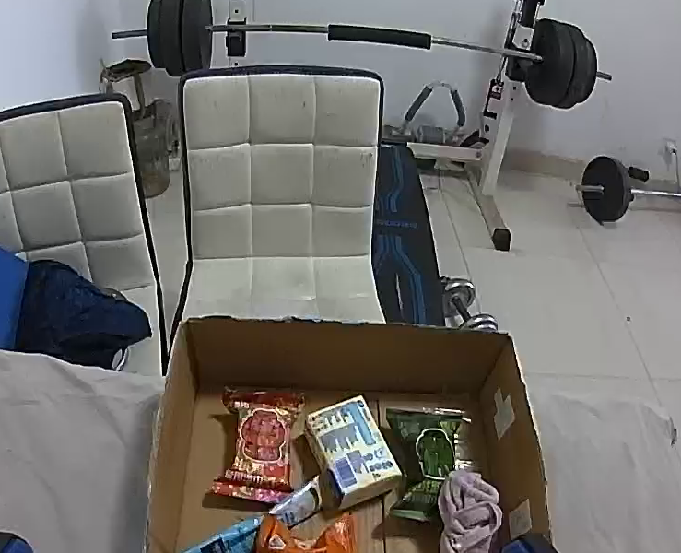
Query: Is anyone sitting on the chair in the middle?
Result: No, it's empty.
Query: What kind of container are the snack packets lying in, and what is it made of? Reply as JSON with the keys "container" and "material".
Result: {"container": "open box", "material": "cardboard"}
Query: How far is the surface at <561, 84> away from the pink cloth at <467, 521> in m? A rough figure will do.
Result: around 1.67 m
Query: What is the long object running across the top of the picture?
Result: It is a barbell with dark weight plates on both ends.
